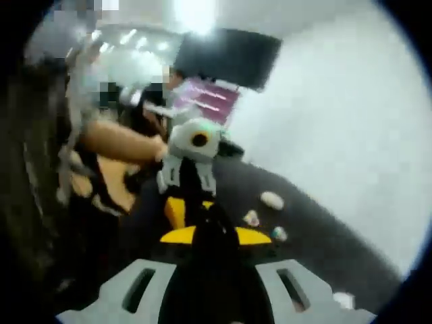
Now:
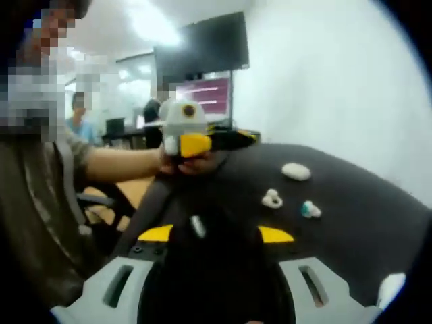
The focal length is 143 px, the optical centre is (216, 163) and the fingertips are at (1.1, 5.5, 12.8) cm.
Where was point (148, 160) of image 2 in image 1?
[141, 148]
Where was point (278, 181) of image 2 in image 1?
[257, 204]
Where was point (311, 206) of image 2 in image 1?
[280, 232]
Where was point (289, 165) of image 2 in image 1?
[267, 194]
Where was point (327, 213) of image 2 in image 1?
[292, 240]
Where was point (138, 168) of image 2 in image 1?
[131, 154]
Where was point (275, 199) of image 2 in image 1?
[254, 220]
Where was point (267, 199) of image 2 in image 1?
[247, 218]
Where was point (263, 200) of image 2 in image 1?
[244, 218]
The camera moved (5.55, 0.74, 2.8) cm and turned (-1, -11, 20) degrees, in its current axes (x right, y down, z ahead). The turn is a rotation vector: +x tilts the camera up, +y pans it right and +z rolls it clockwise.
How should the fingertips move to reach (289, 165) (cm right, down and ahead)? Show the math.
In image 1: (267, 194)
Lens distortion: too large to triangulate
Estimated depth ≈ 27.7 cm
Right of the camera ≈ 15.7 cm
Down from the camera ≈ 0.6 cm
Offset = (right, down, depth) - fingertips = (15.7, 0.6, 27.7) - (1.1, 5.5, 12.8) = (14.6, -4.9, 14.9) cm
Between the fingers? no
